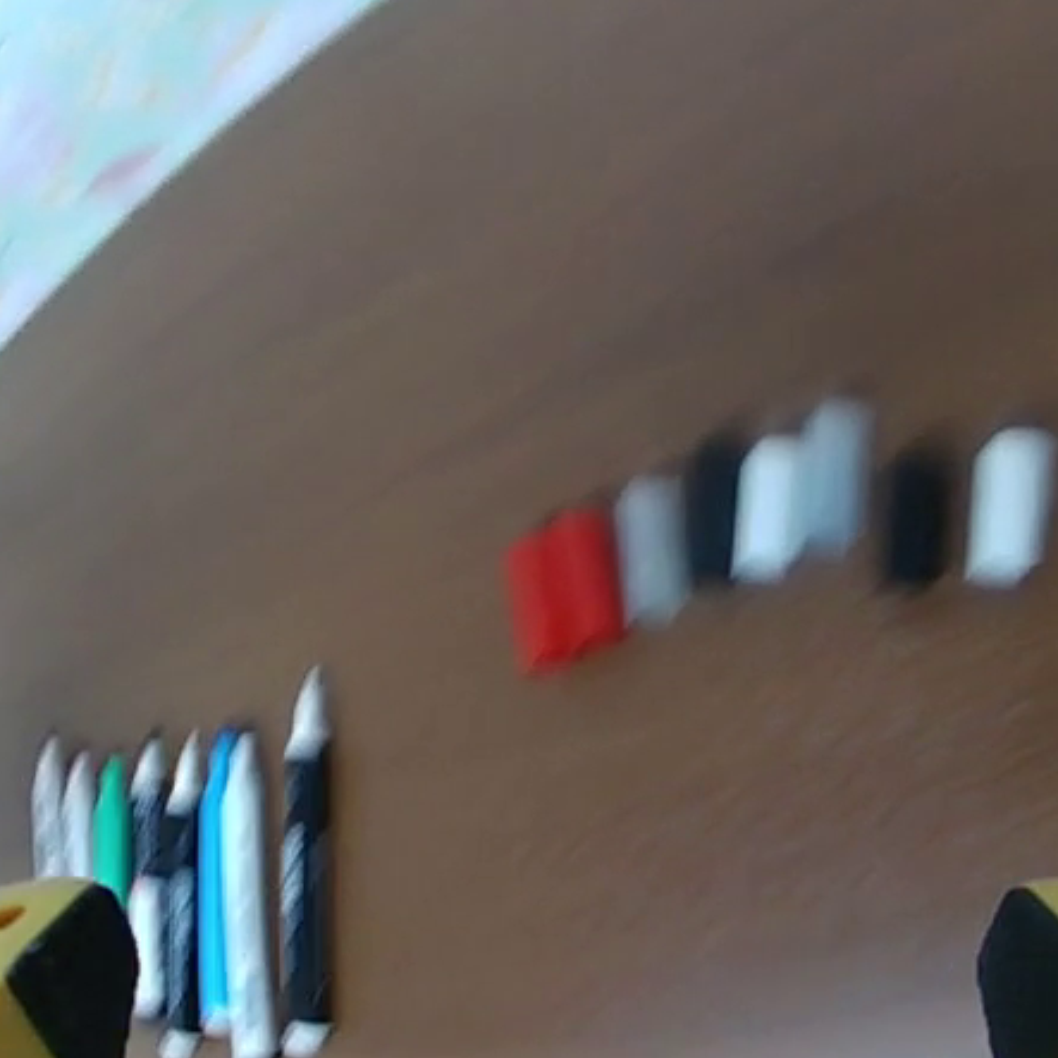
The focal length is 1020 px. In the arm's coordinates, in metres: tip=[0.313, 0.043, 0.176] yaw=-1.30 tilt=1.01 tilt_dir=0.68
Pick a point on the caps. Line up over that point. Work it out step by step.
Caps: at (567, 593)
Where the gripper would land: (965, 856)
Offset right in the picture ≈ -0.106 m
Offset up in the picture ≈ 0.082 m
Picture right, in the arm's axes = (cos(yaw), sin(yaw)) = (cos(-1.30), sin(-1.30)) = (0.267, -0.964)
Picture up, in the arm's axes = (-sin(yaw), cos(yaw)) = (0.964, 0.267)
Move = offset right * picture right + offset up * picture up = -0.106 * (0.267, -0.964) + 0.082 * (0.964, 0.267) = (0.051, 0.124) m
Goal = tip + move = (0.313, 0.043) + (0.051, 0.124) = (0.364, 0.167) m
Length of the move = sqrt(0.051^2 + 0.124^2) = 0.134 m
Already lined up (within 0.02 m)? 0.134 >= 0.02, so no
